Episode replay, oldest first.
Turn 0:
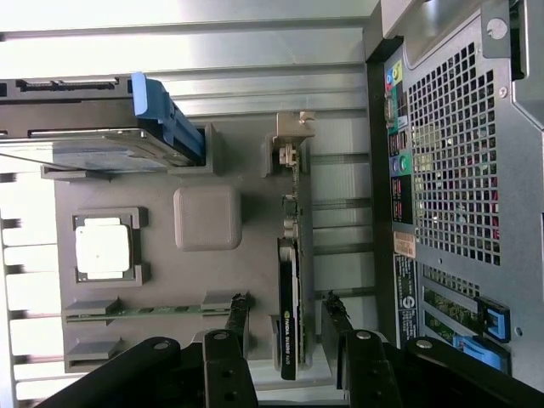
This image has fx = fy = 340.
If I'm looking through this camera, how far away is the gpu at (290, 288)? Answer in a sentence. The camera is separated from the gpu at (290, 288) by 21.4 cm.
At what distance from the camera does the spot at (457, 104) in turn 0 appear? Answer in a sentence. Measured from the camera, the spot at (457, 104) in turn 0 is 18.2 cm away.
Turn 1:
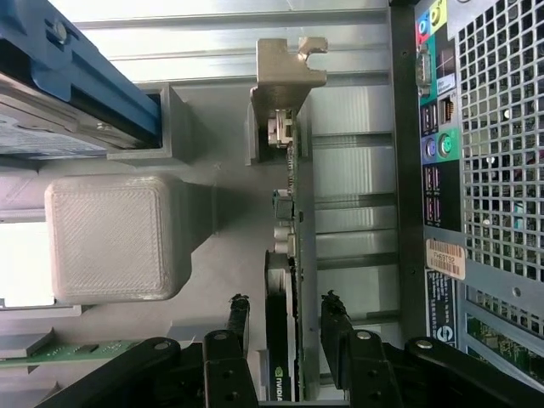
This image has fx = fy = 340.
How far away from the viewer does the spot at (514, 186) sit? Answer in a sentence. Measured from the camera, the spot at (514, 186) is 13.3 cm away.
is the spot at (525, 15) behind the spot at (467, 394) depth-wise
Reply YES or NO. YES
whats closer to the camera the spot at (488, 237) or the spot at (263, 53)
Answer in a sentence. When the spot at (488, 237) and the spot at (263, 53) are compared by distance to the camera, the closer is the spot at (263, 53).
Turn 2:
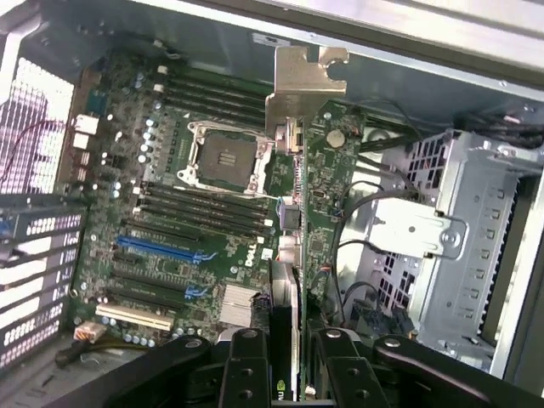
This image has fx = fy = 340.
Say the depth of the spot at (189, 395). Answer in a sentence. The image puts the spot at (189, 395) at a depth of 9.3 cm.
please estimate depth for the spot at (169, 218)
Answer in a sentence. Seen from the camera, the spot at (169, 218) lies at a depth of 37.9 cm.
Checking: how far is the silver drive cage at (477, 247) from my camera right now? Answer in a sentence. Seen from the camera, the silver drive cage at (477, 247) lies at a depth of 30.5 cm.
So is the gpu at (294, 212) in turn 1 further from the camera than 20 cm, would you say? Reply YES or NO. NO
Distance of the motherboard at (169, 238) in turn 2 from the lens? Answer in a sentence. The distance between the lens and the motherboard at (169, 238) in turn 2 is 38.0 cm.
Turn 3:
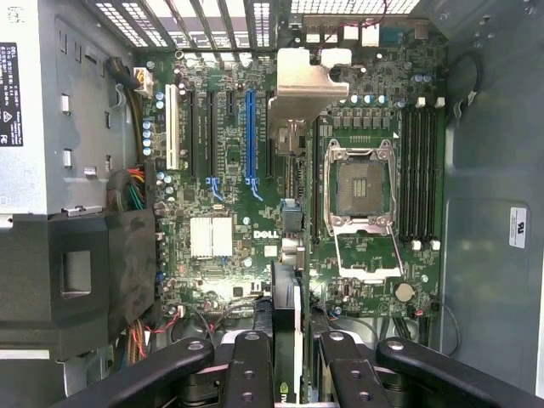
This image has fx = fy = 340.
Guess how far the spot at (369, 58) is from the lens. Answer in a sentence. The spot at (369, 58) sits 34.8 cm from the camera.
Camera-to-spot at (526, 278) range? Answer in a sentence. In this image, the depth of the spot at (526, 278) is roughly 23.8 cm.
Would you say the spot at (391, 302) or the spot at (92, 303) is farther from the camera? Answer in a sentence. Between the spot at (391, 302) and the spot at (92, 303), the one lying at greater depth is the spot at (391, 302).
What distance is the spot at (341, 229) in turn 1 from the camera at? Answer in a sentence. The z-distance from the camera to the spot at (341, 229) in turn 1 is 22.1 cm.
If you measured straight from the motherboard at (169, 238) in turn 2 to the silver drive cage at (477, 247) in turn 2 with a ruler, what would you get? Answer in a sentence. The 3D distance between the motherboard at (169, 238) in turn 2 and the silver drive cage at (477, 247) in turn 2 comes to 31.4 cm.
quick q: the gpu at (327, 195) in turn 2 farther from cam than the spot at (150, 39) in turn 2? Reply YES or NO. YES
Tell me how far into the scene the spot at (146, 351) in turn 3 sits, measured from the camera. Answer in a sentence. The camera depth at the spot at (146, 351) in turn 3 is 31.5 cm.
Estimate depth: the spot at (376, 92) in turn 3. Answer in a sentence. The spot at (376, 92) in turn 3 has a depth from the camera of 35.1 cm.
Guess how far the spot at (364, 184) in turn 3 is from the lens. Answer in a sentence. The spot at (364, 184) in turn 3 lies at roughly 35.6 cm from the camera.
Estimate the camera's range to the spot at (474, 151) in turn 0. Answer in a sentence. The image puts the spot at (474, 151) in turn 0 at a depth of 17.0 cm.
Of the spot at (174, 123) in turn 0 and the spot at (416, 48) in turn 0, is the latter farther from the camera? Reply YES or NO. YES
